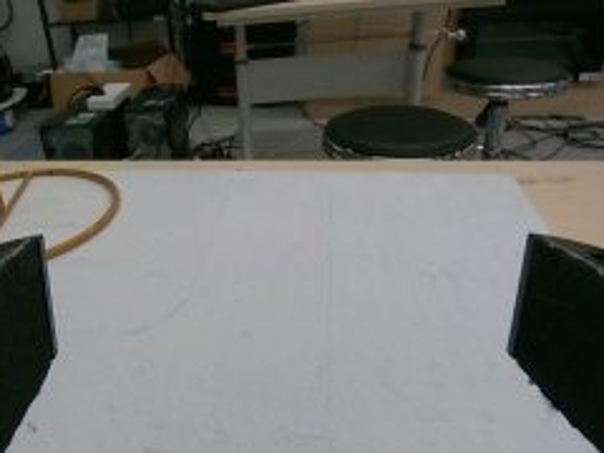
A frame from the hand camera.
depth check: pixel (117, 444) vs pixel (323, 13), which is farther

Pixel (323, 13).

Looking at this photo, what's the depth of pixel (446, 318)? Report lengths in meters.

Its depth is about 0.26 m.

is the camera less than 0.23 m away from pixel (351, 255)
(yes/no)

No

